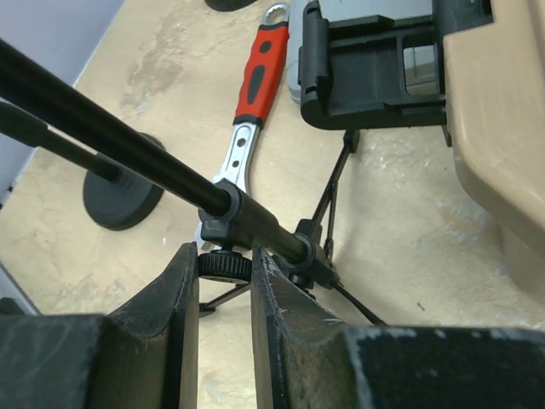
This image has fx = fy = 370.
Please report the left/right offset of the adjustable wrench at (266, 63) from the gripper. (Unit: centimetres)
3.7 to the right

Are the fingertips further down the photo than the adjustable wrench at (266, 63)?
yes

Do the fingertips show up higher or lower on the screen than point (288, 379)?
higher

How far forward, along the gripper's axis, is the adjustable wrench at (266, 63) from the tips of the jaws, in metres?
0.249

